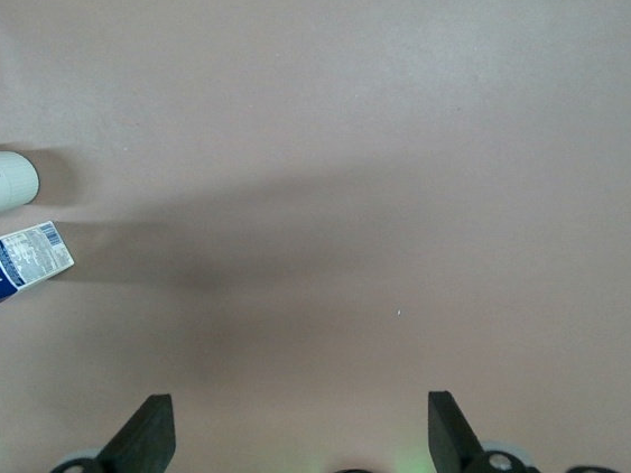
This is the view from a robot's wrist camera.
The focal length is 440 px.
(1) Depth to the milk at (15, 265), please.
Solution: Around 55.5 cm.
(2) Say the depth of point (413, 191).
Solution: Around 56.7 cm.
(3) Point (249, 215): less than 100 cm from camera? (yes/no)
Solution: Yes.
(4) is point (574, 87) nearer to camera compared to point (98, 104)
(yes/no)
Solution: Yes.
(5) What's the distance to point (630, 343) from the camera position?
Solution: Around 58.0 cm.
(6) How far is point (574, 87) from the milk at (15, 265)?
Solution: Around 72.3 cm.
